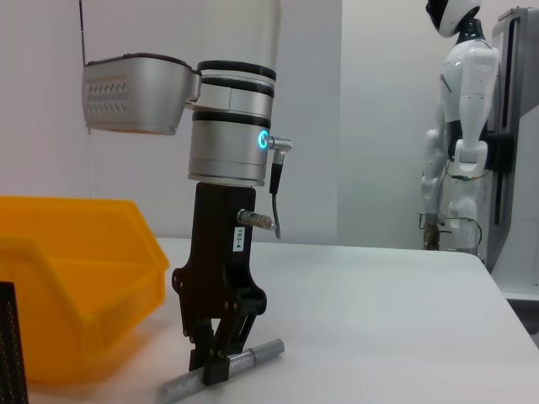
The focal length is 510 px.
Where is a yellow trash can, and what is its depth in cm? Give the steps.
Location: (77, 287)
Edge pixels: (84, 199), (84, 385)
Apparent span = 385 - 199 = 186 px
Physical span: about 16.8 cm
Depth = focal length * physical span / apparent span = 510 * 16.8 / 186 = 46.1 cm
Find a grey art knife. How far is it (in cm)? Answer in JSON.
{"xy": [257, 354], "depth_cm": 41.3}
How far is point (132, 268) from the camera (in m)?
0.475
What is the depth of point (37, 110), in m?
0.695
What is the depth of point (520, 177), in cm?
177.4
